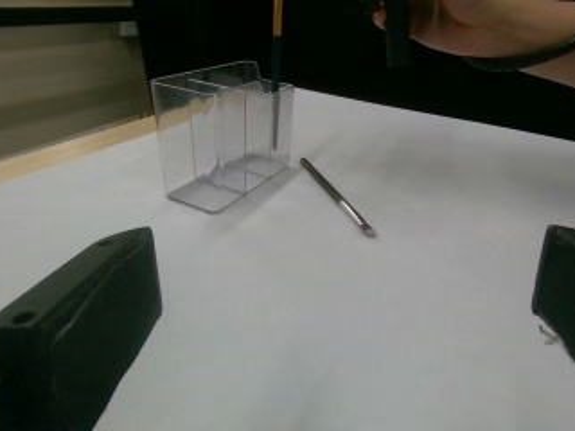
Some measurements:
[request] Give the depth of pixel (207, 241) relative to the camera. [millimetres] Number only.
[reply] 298
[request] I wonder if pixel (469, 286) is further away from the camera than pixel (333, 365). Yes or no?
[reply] yes
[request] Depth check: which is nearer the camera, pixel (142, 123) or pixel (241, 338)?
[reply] pixel (241, 338)
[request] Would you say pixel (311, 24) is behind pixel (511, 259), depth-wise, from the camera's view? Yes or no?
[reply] yes
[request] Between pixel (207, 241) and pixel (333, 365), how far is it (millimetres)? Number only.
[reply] 139
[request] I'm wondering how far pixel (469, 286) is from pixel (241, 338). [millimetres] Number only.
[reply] 160
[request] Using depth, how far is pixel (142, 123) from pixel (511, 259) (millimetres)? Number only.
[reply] 502
